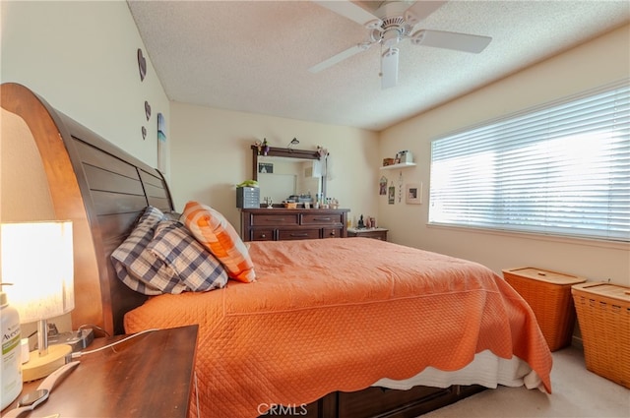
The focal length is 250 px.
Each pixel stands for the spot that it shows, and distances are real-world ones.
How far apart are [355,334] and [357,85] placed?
8.58 ft

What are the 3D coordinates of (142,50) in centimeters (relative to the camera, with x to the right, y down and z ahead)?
(-142, -130, 209)

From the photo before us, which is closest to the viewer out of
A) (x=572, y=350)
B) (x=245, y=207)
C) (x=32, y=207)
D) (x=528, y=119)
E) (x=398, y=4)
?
(x=32, y=207)

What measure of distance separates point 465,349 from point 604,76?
2.41 meters

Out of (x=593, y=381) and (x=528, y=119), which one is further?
(x=528, y=119)

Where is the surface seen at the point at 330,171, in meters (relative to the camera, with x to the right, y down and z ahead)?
(0.26, -0.63, 4.27)

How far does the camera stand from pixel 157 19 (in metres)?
1.88

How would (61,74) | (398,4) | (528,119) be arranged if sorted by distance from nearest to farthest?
(61,74)
(398,4)
(528,119)

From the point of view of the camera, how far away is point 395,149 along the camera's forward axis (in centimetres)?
427

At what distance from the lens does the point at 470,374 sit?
4.64ft

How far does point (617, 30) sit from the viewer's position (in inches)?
75.8

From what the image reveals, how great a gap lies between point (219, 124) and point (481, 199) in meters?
3.51

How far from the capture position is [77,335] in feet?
2.52

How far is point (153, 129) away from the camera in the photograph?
2510 millimetres

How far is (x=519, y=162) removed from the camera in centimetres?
255

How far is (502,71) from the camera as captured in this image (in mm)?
2543

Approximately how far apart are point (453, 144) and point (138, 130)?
3.42 m

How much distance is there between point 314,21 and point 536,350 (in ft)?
8.45

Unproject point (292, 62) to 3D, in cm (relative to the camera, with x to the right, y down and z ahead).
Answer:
(-21, -140, 242)

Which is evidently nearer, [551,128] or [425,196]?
[551,128]

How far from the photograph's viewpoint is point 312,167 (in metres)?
4.08

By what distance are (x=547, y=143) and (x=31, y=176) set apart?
11.4 feet

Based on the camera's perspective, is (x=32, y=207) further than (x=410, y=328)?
No
